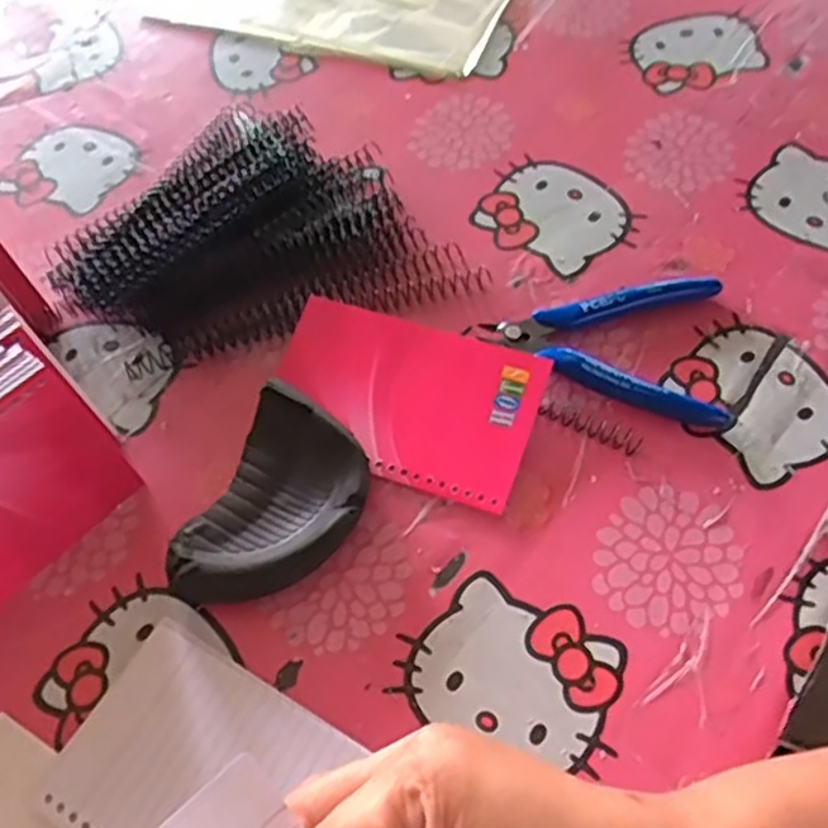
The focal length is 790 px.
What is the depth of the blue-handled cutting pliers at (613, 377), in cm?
39.6
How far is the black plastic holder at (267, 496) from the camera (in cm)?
35.2
